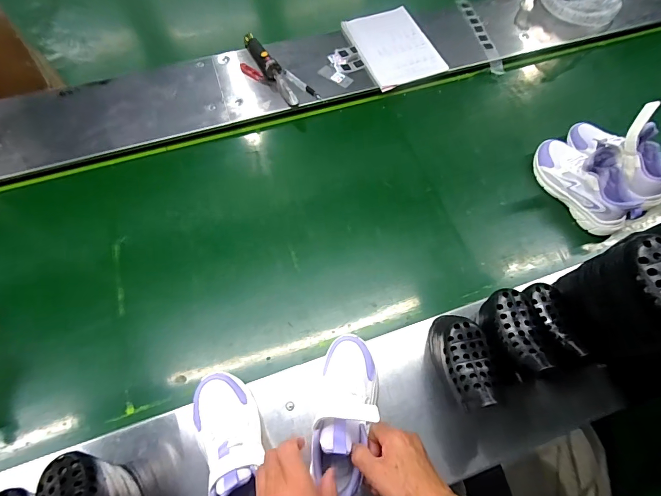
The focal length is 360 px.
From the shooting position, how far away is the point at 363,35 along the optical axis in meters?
0.92

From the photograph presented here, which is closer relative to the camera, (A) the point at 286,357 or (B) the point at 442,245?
(A) the point at 286,357

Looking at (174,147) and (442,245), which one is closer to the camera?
(442,245)

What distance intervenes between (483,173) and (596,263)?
33.7 cm

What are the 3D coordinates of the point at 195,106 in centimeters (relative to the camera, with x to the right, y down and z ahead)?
(-31.3, -33.1, 84.0)

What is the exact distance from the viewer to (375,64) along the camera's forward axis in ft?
2.92

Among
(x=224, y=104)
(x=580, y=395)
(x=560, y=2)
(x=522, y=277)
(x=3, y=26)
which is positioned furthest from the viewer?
(x=3, y=26)

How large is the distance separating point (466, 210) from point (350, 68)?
1.548ft

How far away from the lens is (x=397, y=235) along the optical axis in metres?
0.73

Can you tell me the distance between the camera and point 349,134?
846 mm

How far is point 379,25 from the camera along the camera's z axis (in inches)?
36.47

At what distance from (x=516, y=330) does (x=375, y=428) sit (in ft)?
0.75

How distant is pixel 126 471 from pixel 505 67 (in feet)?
3.84

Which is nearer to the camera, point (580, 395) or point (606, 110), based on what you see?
point (580, 395)

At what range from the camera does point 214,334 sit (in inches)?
25.89

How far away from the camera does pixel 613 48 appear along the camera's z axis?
96.7cm

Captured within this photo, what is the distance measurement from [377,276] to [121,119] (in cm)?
65.7

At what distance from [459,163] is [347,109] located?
0.30 meters

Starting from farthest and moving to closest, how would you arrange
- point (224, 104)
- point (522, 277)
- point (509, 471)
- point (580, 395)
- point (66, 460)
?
point (509, 471) → point (224, 104) → point (522, 277) → point (580, 395) → point (66, 460)

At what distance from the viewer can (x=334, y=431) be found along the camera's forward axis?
46.1cm

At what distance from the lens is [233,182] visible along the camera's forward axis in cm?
78.8

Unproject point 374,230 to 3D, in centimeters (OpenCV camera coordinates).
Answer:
(9.3, -3.6, 73.6)

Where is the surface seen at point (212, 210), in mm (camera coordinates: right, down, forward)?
(-249, -79, 761)
